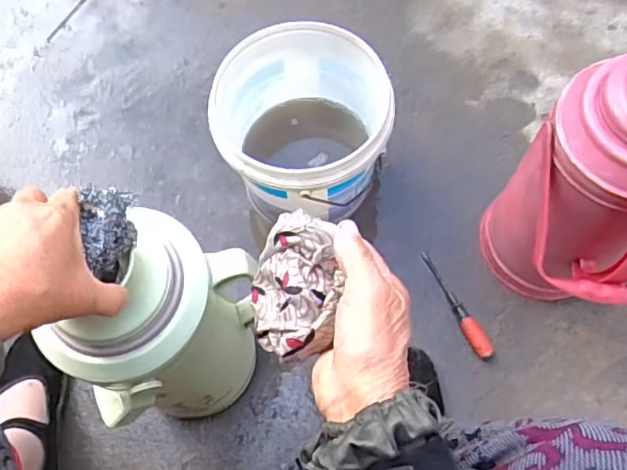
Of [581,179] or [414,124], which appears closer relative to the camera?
[581,179]

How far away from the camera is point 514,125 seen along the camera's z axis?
84.1 centimetres

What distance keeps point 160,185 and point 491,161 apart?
19.13 inches

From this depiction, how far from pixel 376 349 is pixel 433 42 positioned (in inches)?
28.60

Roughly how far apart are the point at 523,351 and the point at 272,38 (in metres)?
0.506

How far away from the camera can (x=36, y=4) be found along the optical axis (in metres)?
0.965

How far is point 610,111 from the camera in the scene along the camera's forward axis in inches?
18.88

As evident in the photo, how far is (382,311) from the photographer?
31.4 cm

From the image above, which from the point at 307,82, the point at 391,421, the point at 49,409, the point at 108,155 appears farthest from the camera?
the point at 108,155

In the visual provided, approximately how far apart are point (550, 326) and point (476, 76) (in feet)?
1.297

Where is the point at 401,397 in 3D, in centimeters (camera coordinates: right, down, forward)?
(4.6, 8.5, 29.6)

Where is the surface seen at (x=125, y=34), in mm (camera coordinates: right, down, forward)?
(-312, -333, 943)

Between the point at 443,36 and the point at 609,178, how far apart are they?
0.500 m

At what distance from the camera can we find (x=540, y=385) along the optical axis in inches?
28.07

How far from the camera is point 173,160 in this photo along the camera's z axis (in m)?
0.863

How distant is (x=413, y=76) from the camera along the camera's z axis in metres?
0.886

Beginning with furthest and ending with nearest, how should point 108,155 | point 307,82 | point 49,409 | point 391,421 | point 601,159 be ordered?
point 108,155
point 307,82
point 49,409
point 601,159
point 391,421

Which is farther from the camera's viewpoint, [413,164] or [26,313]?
[413,164]

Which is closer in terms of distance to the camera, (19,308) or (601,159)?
(19,308)

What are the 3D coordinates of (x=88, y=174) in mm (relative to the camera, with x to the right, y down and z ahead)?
(-338, -90, 855)

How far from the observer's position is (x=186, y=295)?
45.5 centimetres

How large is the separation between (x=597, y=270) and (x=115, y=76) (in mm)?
749

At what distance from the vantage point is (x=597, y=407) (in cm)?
70.1
